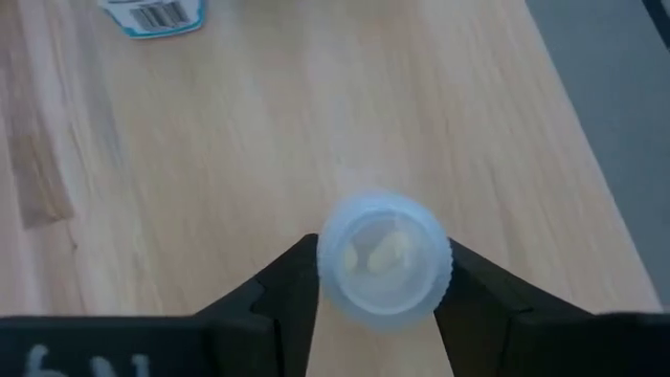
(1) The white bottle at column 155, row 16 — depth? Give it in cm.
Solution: It's about 14.2 cm away.
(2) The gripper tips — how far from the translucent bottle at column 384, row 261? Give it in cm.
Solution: My estimate: 3.3 cm.
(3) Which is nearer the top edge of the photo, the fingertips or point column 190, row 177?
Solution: Point column 190, row 177 is closer to the top edge than the fingertips.
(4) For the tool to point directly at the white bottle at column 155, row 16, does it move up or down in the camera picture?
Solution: Up, in the image.
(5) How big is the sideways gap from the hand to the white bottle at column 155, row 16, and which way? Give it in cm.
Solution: That's 8.8 cm to the left.
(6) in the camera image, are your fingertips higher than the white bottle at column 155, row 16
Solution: No.
